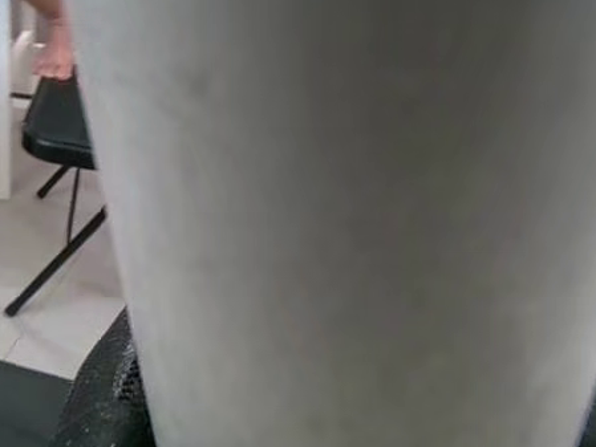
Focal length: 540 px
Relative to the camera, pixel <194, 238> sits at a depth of 52 mm.
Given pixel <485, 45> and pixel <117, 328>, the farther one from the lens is pixel <117, 328>.
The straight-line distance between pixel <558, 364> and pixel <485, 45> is 36 mm.
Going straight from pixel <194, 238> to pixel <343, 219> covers 15 mm.
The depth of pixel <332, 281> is 51 mm.
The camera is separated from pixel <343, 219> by 48 mm.
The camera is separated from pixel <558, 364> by 59 mm.
